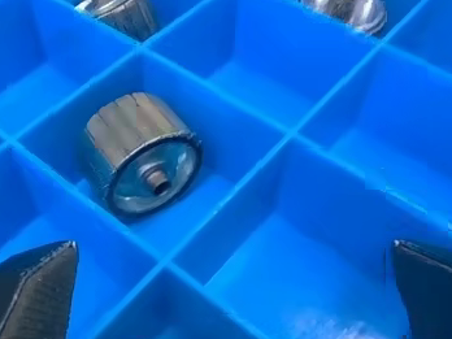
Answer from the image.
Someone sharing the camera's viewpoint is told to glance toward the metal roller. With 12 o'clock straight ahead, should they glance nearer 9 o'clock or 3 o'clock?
9 o'clock
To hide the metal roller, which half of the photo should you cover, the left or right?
left
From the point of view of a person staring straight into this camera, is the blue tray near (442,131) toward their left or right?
left
